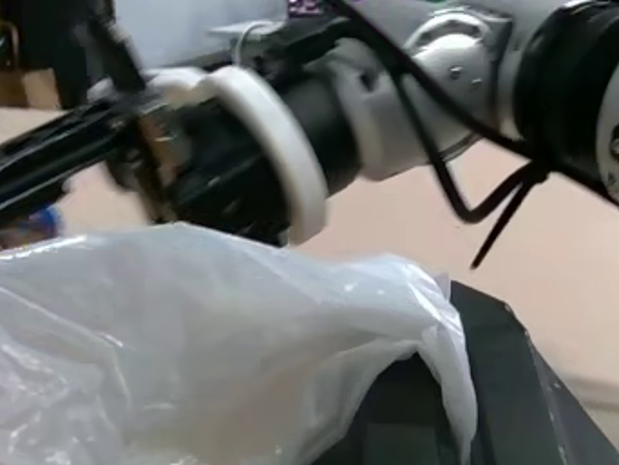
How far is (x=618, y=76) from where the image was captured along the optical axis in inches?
8.81

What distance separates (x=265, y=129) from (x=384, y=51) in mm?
54

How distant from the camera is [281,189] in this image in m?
0.230

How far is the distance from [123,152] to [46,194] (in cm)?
2.7

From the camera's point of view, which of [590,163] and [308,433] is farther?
[590,163]

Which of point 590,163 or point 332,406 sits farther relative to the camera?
point 590,163

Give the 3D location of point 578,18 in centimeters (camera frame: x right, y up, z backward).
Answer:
(9.3, 7.4, -24.3)

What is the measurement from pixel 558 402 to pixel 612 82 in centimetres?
18.5

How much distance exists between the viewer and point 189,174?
0.220m

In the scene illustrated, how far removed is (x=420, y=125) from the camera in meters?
0.253

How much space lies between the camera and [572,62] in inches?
9.28

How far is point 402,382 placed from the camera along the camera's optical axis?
0.071 m

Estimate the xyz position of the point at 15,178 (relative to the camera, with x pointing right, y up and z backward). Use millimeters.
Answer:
(-85, 16, -212)

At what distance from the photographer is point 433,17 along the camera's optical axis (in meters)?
0.262

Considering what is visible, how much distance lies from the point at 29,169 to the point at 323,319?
0.163 m

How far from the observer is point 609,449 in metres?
0.065

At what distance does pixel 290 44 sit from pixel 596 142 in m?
0.108

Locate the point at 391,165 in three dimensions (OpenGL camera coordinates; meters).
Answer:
(0.030, 0.024, -0.261)

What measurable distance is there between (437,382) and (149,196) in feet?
0.584

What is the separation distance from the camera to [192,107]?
0.227 metres
